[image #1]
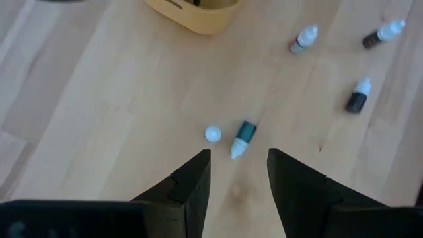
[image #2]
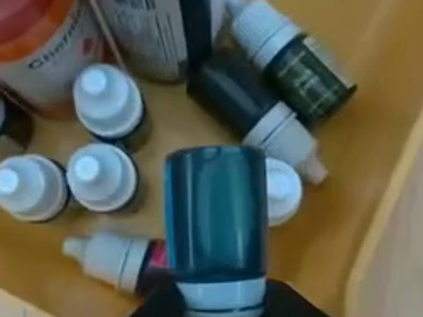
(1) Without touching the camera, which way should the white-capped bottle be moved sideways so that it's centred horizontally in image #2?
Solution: right
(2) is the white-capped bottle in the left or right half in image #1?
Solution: right
